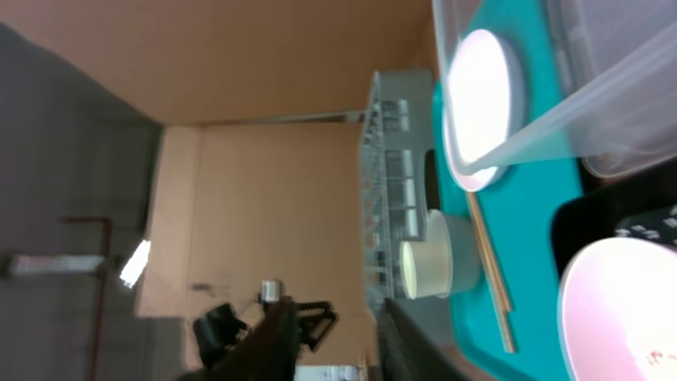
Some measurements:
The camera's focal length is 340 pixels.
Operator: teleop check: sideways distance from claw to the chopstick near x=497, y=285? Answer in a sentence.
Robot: Measured left/right from the fingertips, the chopstick near x=497, y=285 sits 18.2 cm to the right.
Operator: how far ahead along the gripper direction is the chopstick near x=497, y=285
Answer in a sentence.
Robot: Looking down the gripper's axis, the fingertips are behind the chopstick near x=497, y=285 by 23.6 cm.
